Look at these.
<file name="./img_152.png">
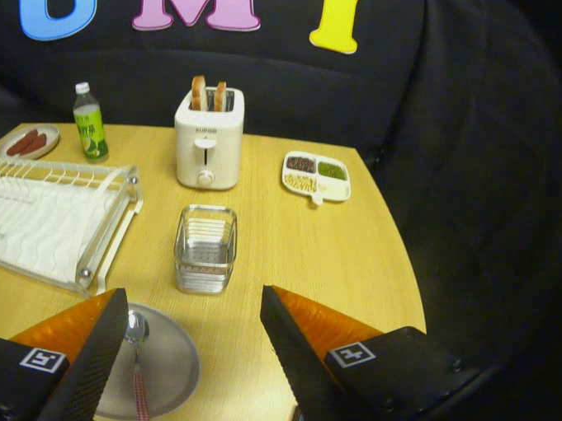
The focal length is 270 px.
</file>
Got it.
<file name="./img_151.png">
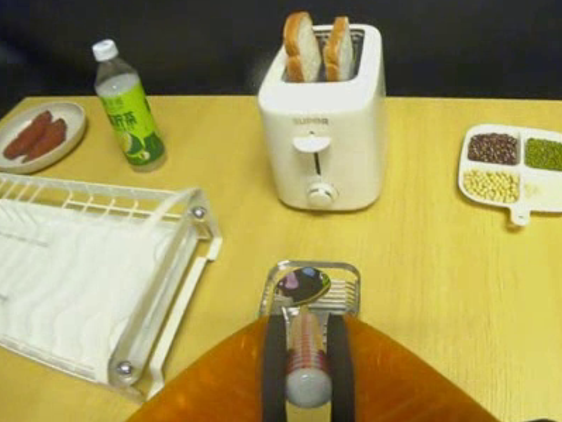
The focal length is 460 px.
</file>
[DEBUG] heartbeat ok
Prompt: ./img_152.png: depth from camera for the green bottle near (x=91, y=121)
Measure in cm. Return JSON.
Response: {"value_cm": 41.8}

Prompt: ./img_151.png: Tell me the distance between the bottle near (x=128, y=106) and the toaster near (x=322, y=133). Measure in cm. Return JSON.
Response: {"value_cm": 26.9}

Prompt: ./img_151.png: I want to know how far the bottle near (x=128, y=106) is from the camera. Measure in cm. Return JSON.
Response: {"value_cm": 55.1}

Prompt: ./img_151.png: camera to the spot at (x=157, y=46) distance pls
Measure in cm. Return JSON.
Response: {"value_cm": 77.7}

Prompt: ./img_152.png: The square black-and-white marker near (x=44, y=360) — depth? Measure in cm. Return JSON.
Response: {"value_cm": 4.6}

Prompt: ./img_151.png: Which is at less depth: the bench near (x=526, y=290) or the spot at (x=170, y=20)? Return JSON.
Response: {"value": "bench near (x=526, y=290)"}

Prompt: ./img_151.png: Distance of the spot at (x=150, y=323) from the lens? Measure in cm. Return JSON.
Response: {"value_cm": 40.1}

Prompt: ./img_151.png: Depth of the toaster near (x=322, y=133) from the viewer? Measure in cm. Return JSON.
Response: {"value_cm": 43.4}

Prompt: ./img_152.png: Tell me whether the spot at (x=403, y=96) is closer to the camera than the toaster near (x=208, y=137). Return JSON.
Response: {"value": false}

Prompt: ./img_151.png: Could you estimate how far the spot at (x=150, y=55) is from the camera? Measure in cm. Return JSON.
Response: {"value_cm": 79.7}

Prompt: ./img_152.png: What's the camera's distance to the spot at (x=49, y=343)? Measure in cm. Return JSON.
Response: {"value_cm": 6.1}

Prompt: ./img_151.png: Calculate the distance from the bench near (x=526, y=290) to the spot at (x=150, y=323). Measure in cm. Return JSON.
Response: {"value_cm": 34.6}

